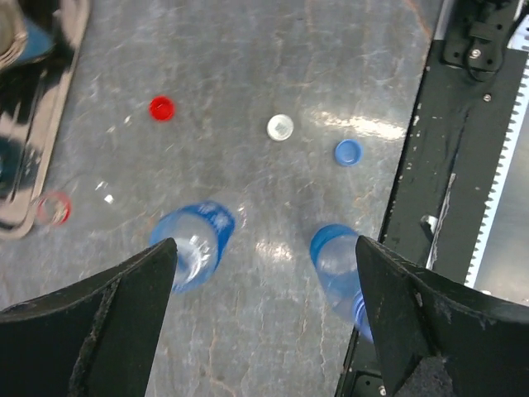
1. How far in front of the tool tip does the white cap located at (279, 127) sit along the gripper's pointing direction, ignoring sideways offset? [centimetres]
About 24.8 cm.
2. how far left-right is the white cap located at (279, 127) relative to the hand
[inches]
That's 0.6 in to the right.
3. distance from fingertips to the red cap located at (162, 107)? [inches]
That's about 12.7 in.
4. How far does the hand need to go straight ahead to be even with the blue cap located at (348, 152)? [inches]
I'd say 8.8 in.
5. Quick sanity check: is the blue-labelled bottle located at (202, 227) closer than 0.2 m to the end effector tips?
yes
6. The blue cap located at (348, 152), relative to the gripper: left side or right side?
Looks like right.
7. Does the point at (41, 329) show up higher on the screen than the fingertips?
No.
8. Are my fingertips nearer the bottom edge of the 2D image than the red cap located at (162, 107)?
Yes.
